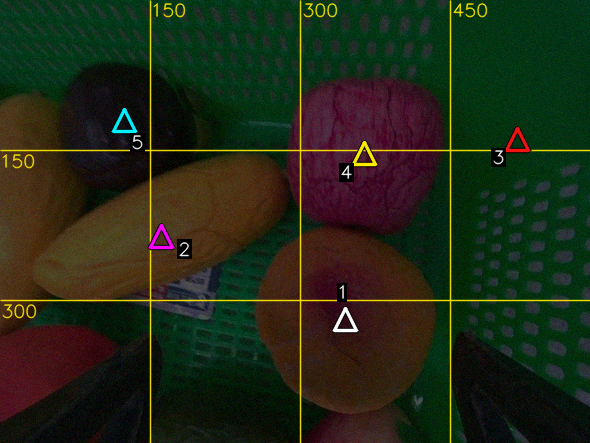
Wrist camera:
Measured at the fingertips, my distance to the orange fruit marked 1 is 0.027 metres.
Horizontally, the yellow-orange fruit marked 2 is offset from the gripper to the left.
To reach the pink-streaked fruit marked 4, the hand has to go right.
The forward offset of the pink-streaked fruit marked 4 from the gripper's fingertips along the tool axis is 0.062 metres.
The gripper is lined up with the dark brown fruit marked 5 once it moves 0.079 metres to the left and 0.044 metres up.
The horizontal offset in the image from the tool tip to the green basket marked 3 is 0.083 metres to the right.
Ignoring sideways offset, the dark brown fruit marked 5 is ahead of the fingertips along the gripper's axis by 0.089 metres.
